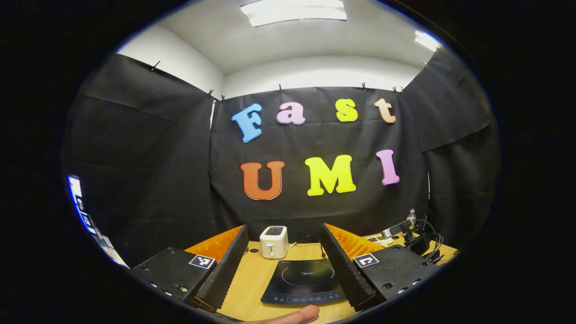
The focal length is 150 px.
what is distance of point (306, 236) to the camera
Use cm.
Depth: 83.7 cm.
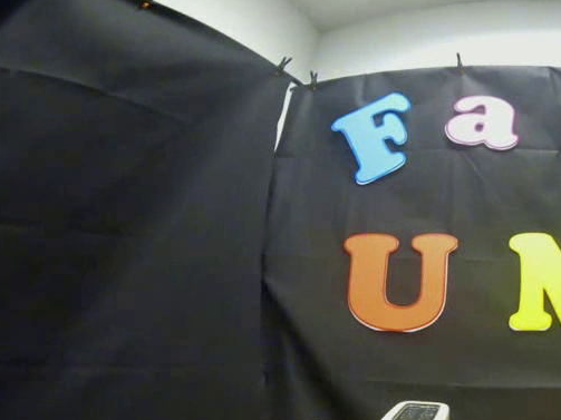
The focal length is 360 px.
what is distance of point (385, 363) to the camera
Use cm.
Depth: 78.4 cm.
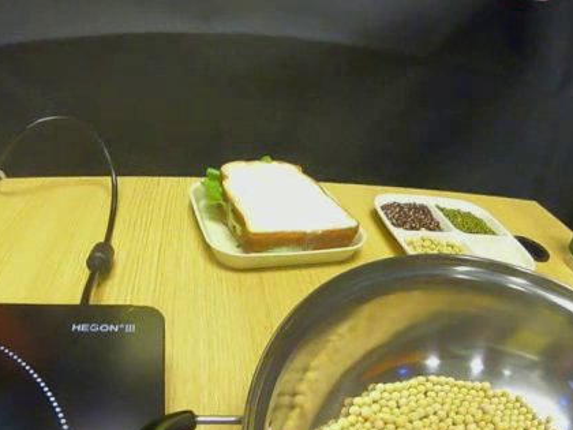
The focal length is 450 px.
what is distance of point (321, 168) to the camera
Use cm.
Depth: 63.7 cm.
